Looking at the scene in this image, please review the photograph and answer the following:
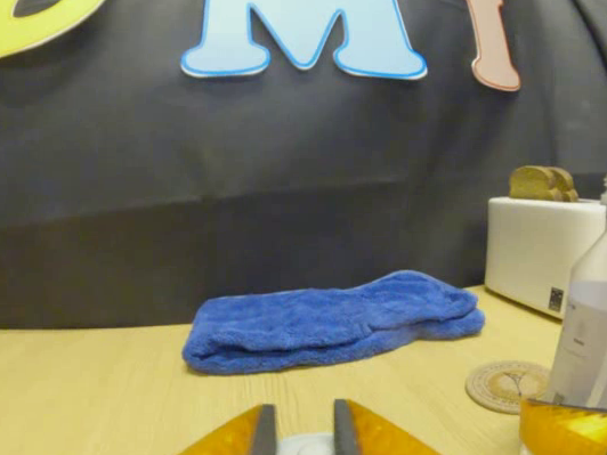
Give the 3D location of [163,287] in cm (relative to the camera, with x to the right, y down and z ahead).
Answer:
(-20.0, 9.6, 48.6)

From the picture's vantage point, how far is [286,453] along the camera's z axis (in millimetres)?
123

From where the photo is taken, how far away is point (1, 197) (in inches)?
15.75

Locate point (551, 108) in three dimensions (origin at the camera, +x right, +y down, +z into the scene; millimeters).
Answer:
(516, -291, 595)

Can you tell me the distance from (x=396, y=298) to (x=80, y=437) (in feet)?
1.382

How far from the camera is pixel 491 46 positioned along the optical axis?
0.565 metres

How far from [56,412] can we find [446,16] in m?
0.868

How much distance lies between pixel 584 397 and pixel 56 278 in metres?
0.602

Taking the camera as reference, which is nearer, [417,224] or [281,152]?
[281,152]

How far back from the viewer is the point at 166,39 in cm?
44.9

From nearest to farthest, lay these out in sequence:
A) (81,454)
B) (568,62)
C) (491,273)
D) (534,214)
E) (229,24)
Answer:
(81,454) → (534,214) → (229,24) → (491,273) → (568,62)

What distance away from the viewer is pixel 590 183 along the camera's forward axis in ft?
1.990

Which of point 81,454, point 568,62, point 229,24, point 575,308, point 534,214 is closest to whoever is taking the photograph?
point 575,308

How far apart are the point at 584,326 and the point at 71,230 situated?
56.2 centimetres

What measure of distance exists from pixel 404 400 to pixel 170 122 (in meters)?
0.471

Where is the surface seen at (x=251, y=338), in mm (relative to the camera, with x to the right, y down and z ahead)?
(-55, 133, 367)

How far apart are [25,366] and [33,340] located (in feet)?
0.319

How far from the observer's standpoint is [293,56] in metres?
0.491

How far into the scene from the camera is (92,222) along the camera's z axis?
44.7 centimetres

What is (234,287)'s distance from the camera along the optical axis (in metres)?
0.512

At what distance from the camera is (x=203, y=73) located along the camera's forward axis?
0.464 metres

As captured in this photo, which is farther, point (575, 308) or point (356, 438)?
point (575, 308)

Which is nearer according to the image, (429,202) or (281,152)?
(281,152)
